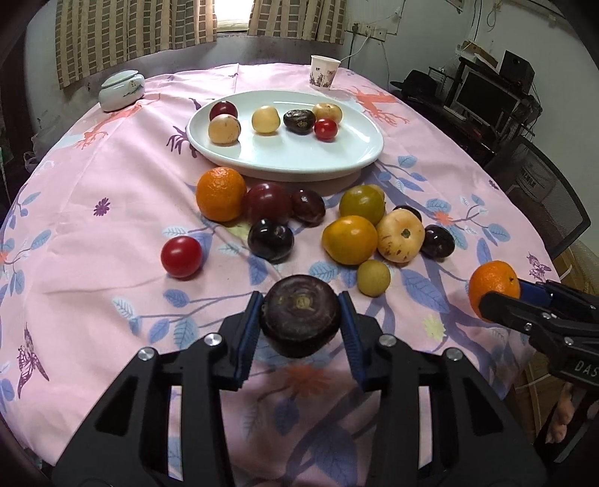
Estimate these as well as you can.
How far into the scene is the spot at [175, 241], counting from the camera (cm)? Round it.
Somewhere near 14 centimetres.

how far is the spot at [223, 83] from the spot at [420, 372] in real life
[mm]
Roughly 624 millimetres in a straight line.

